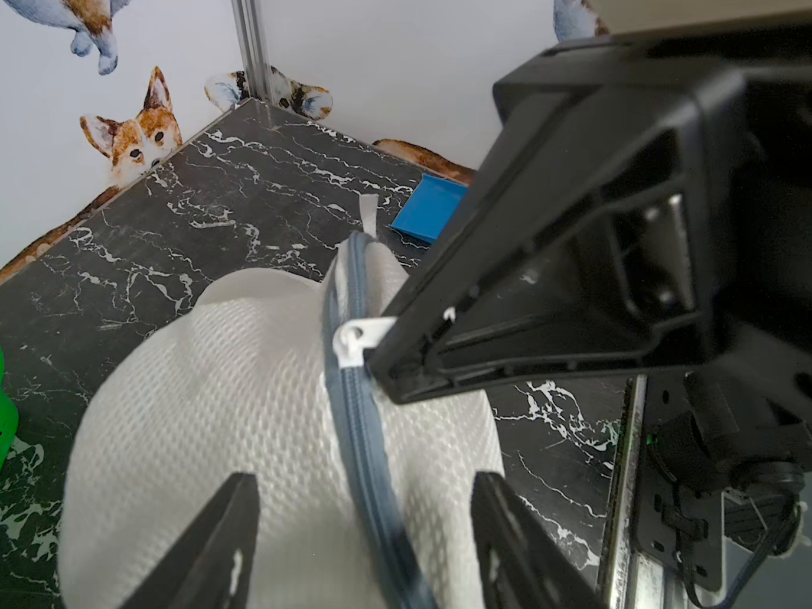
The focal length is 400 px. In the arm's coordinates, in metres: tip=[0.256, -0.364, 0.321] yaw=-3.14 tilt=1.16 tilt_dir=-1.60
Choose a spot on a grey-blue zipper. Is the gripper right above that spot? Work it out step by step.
Grey-blue zipper: at (406, 590)
Where the gripper would land: (366, 502)
Error right in the picture ≈ 0.010 m
Error up in the picture ≈ -0.017 m
Picture right, in the arm's axes = (cos(yaw), sin(yaw)) = (cos(-3.14), sin(-3.14)) = (-1.000, -0.002)
Picture up, in the arm's axes = (-sin(yaw), cos(yaw)) = (0.002, -1.000)
Move = error right × picture right + error up × picture up = 0.010 × (-1.000, -0.002) + (-0.017) × (0.002, -1.000) = (-0.010, 0.017) m
Target = tip + move = (0.256, -0.364) + (-0.010, 0.017) = (0.246, -0.347) m
Distance to move = √((-0.010)² + 0.017²) = 0.01972 m
Lined up (within 0.02 m)? 0.01972 < 0.02, so yes
